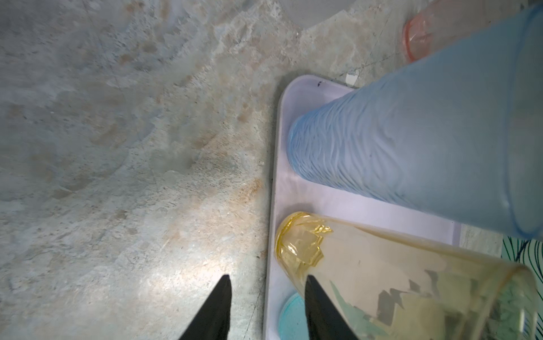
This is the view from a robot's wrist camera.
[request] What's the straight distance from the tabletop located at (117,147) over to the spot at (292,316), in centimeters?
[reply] 21.0 centimeters
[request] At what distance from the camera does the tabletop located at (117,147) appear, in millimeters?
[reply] 132 millimeters
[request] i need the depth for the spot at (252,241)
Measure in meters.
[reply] 0.181 meters
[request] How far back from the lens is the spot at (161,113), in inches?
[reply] 5.6 inches
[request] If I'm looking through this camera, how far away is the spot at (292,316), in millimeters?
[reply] 195 millimeters
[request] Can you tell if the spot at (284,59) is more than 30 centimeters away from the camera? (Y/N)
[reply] N
